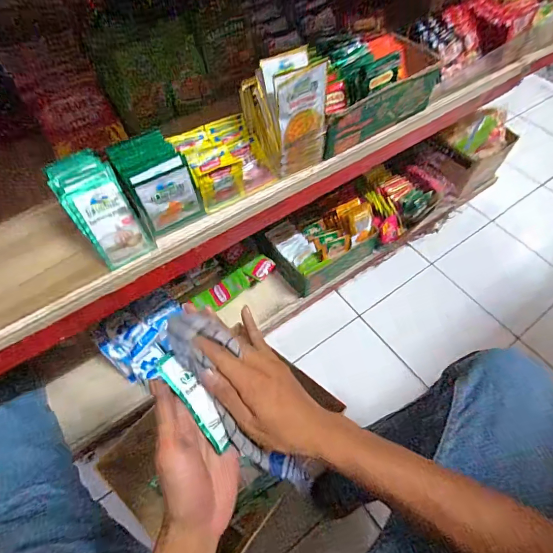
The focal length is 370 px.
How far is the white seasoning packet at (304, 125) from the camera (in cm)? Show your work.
Endpoints: (300, 69), (307, 168)
Actual size ≈ 14.3 cm
Apparent size = √((307 - 300)² + (168 - 69)²) = 99 px
Depth = focal length × actual size / apparent size = 370 × 14.3 / 99 = 53.4 cm
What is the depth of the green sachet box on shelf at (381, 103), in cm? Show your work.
Endpoints: (390, 33), (327, 158)
Actual size ≈ 23.8 cm
Apparent size = √((390 - 327)² + (158 - 33)²) = 140 px
Depth = focal length × actual size / apparent size = 370 × 23.8 / 140 = 62.9 cm
